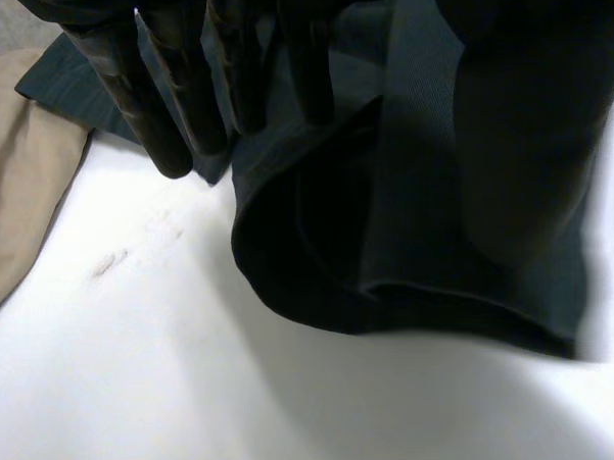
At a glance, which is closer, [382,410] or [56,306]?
[382,410]

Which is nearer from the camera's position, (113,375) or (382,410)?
(382,410)

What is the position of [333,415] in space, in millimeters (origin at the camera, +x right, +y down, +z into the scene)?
(10, 73, 157)

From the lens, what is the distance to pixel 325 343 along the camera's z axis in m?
0.173

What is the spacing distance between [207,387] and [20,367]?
0.125 meters

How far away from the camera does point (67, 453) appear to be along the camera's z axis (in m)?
0.189

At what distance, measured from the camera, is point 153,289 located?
0.224m

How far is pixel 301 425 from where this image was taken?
0.522 feet

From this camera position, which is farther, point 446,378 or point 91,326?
point 91,326

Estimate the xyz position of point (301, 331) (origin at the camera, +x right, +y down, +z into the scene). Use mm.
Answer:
(-2, 46, 180)

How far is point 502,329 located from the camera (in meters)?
0.149

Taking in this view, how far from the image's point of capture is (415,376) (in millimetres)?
153

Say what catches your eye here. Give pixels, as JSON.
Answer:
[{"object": "shorts", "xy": [411, 237]}]

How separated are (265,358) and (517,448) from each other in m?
0.101

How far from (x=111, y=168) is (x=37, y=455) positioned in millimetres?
189

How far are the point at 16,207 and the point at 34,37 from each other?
0.461 m

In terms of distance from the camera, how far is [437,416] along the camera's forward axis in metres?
0.144

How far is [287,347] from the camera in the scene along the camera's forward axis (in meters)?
0.178
